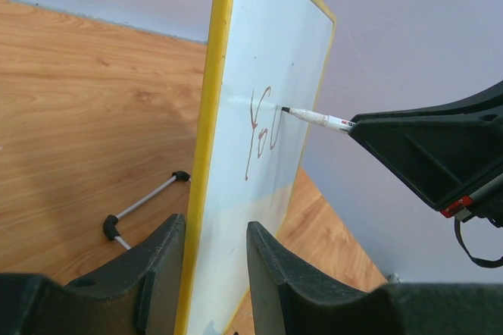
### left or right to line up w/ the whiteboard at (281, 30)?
Right, that's it.

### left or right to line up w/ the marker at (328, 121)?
Right, that's it.

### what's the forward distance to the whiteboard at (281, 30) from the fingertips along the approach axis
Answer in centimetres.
Approx. 9.3 cm.

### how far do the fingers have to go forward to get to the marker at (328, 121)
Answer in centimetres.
Roughly 10.8 cm ahead of the tips.

